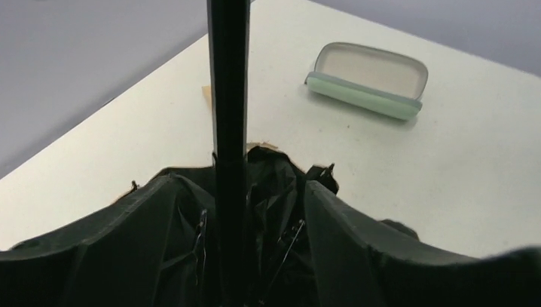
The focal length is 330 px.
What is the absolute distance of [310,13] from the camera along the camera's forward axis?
0.739 metres

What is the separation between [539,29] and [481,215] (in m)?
0.404

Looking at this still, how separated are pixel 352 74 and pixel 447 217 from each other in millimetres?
269

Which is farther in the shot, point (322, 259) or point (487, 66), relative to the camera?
point (487, 66)

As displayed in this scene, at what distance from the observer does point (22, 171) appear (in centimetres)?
45.9

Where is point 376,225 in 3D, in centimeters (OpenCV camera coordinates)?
(3.0, 2.0, 9.4)

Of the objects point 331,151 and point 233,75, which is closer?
point 233,75

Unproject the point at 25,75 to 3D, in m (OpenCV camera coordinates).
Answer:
(-0.339, -0.108, 0.424)

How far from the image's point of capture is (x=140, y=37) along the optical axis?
0.560m

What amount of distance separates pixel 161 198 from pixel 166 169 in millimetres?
361

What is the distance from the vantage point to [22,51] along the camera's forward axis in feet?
1.333

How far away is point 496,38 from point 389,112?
328mm

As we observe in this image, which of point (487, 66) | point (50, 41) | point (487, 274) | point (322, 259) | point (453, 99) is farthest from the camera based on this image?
point (487, 66)

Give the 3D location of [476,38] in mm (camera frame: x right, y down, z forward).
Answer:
(415, -231, 677)

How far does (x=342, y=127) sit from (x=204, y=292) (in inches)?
12.74

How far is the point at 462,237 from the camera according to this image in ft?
1.385

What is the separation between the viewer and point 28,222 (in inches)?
16.19

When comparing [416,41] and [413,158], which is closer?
[413,158]

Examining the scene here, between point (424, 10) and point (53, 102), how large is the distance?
72.8 centimetres

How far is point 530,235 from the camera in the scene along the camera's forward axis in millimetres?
427

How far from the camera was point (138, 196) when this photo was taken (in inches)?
4.43

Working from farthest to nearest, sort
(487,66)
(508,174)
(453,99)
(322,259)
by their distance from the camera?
1. (487,66)
2. (453,99)
3. (508,174)
4. (322,259)

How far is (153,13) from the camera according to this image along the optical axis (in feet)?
1.836
